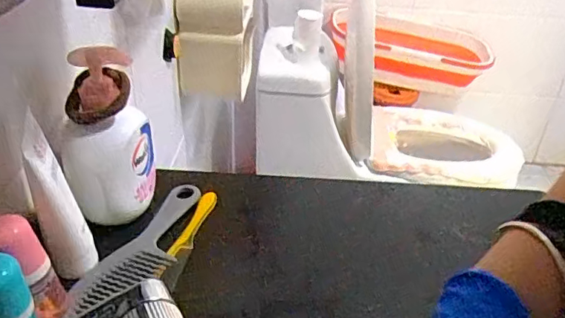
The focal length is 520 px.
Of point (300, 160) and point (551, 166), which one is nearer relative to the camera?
point (300, 160)

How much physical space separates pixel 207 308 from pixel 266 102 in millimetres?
735

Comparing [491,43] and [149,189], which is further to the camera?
[491,43]

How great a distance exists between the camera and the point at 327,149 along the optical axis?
1274 millimetres

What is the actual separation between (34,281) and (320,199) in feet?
0.969

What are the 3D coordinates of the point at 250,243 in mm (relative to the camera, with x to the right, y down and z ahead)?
(-34, 88, 542)

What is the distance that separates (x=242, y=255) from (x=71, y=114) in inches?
8.43

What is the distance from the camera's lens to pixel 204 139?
1.112m

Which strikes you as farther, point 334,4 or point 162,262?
point 334,4

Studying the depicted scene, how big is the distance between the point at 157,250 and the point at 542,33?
171.4 cm

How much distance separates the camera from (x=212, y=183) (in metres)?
0.582

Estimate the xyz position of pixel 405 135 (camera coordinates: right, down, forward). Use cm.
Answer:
(36.2, -6.9, 153.7)

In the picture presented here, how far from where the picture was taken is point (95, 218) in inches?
19.51

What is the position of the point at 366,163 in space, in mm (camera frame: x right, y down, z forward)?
(212, 10, 1326)

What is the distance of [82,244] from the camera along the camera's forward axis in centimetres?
45.4

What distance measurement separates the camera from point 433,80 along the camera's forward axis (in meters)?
1.757

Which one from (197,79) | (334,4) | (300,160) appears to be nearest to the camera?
(197,79)

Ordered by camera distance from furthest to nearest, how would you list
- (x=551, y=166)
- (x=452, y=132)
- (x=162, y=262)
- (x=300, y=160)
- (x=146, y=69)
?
(x=551, y=166) > (x=452, y=132) > (x=300, y=160) > (x=146, y=69) > (x=162, y=262)

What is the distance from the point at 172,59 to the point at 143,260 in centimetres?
47.8

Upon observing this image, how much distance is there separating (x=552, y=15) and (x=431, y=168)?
870 mm

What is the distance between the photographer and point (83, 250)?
0.456m

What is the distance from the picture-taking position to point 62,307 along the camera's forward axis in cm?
41.9

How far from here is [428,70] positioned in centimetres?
171.2
